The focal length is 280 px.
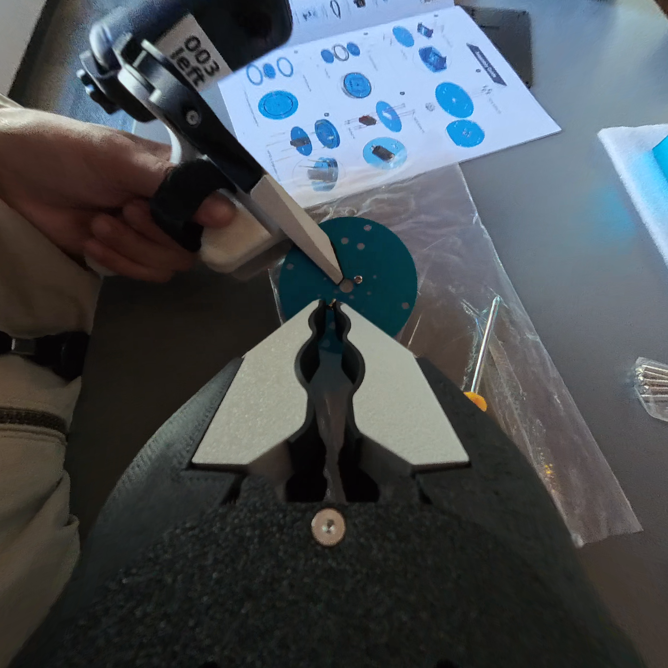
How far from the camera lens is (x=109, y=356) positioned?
198 millimetres

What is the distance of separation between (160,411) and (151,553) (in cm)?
16.3

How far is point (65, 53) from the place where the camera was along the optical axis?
59.35 inches

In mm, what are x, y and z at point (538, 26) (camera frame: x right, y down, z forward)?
(227, -341, 311)

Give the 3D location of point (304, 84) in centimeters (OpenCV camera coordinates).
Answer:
(-3.0, -25.3, 28.4)

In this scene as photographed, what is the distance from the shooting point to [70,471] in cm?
17.5

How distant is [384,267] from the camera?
0.161 meters

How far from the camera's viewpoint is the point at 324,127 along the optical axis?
0.266 metres

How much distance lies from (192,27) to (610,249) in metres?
0.318

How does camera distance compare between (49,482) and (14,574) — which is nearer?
(14,574)

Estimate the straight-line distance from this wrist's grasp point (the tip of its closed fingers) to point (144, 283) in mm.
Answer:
161

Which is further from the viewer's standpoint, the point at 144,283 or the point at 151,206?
the point at 144,283

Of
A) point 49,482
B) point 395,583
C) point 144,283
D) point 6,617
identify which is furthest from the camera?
point 144,283

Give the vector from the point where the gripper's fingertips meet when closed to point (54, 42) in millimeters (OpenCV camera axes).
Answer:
(-1536, -1582, 1386)

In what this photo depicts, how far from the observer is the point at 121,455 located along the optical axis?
0.177 metres

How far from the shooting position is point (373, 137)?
262 millimetres

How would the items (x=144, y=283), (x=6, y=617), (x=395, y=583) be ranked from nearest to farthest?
(x=395, y=583)
(x=6, y=617)
(x=144, y=283)

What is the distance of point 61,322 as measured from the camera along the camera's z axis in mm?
182

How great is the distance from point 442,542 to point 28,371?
0.224 m

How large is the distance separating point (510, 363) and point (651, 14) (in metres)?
0.463

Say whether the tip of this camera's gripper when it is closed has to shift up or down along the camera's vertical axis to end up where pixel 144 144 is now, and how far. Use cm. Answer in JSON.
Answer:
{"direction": "up", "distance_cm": 9.3}

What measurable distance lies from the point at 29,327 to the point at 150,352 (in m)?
0.062

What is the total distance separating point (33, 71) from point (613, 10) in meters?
2.428

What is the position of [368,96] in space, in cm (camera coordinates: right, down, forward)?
(3.4, -23.5, 27.8)

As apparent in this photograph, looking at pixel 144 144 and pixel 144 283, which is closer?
pixel 144 144

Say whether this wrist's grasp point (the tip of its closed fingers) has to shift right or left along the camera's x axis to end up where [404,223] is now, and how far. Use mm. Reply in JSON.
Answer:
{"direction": "right", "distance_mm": 59}

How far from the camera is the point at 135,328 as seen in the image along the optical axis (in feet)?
0.671
